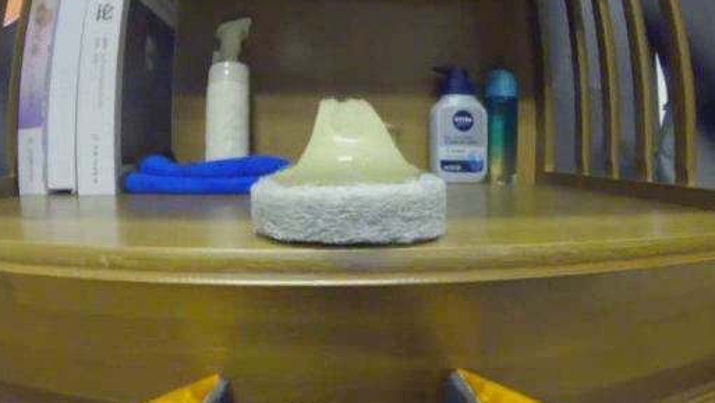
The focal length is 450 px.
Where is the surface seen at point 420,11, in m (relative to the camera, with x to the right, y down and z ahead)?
(0.076, -0.256, 0.482)

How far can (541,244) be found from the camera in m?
0.148

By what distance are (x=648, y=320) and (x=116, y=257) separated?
0.657ft

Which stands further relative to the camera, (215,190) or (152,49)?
(152,49)

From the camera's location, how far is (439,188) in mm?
154

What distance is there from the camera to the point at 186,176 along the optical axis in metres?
0.337

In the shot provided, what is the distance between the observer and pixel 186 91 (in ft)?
1.540

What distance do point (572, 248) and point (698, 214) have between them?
15.6 centimetres

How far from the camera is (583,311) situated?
0.467ft

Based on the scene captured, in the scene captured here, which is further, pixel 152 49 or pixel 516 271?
pixel 152 49

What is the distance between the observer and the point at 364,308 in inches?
5.31

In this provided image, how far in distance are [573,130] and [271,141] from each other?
33.0cm

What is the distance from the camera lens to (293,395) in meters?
0.136

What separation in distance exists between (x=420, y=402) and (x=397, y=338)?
1.24 inches

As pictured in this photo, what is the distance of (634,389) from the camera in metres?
0.150

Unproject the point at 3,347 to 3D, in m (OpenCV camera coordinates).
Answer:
(-0.139, 0.066, 0.126)

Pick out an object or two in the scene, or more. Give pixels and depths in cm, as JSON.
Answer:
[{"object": "countertop", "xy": [103, 237], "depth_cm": 15.0}, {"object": "white pump bottle", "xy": [227, 92], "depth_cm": 43.0}, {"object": "white-and-blue bottle", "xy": [460, 126], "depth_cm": 46.2}, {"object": "folded blue cloth", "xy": [201, 173], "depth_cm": 34.0}]

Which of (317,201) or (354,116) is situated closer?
(317,201)
